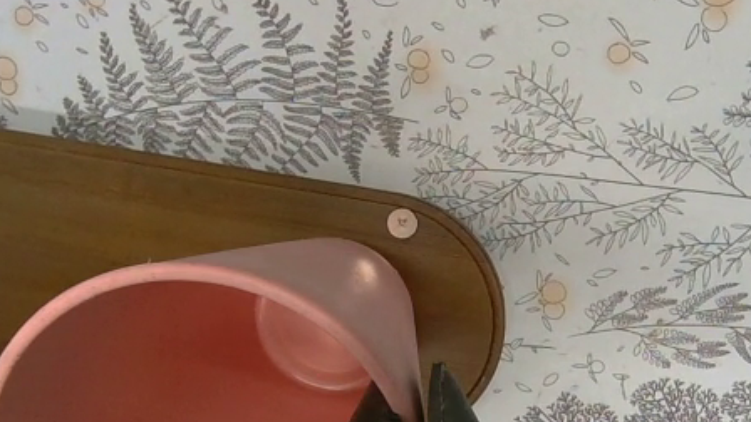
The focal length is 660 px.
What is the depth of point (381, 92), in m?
0.27
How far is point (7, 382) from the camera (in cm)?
12.1
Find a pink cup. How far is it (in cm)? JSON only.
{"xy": [191, 377], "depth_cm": 19.5}
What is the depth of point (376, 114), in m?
0.27
